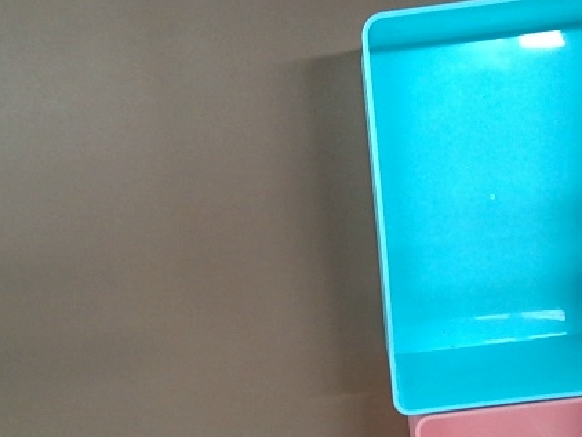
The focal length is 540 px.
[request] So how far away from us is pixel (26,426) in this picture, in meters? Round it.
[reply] 0.55 m
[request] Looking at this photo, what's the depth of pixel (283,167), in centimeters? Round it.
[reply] 51 cm
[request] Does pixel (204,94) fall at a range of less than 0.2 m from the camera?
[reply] no
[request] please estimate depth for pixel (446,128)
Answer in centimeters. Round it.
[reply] 50 cm
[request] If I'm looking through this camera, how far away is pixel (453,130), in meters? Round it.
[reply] 0.50 m
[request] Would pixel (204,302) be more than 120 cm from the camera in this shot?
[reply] no
